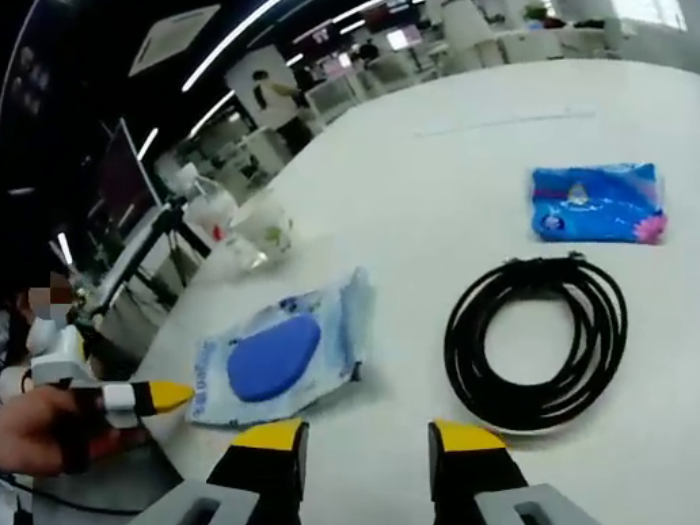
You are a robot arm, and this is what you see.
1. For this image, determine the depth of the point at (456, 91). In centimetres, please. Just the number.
61.1
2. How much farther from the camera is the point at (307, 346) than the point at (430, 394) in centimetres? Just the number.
6.5
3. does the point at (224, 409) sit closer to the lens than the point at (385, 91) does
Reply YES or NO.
YES
